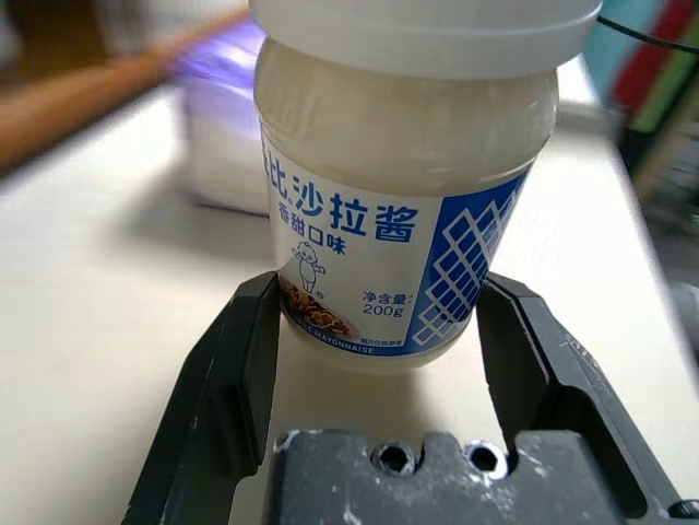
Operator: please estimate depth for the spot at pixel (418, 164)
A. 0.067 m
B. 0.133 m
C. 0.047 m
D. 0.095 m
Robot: A
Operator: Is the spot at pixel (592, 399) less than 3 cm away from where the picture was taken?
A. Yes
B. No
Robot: B
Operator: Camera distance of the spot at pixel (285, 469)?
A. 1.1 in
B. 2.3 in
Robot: B
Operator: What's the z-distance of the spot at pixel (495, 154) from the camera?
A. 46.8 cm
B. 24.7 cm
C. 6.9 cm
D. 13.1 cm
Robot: C
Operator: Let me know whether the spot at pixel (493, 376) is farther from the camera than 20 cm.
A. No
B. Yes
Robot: A
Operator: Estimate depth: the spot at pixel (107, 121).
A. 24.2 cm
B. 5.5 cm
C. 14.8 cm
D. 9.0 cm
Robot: A
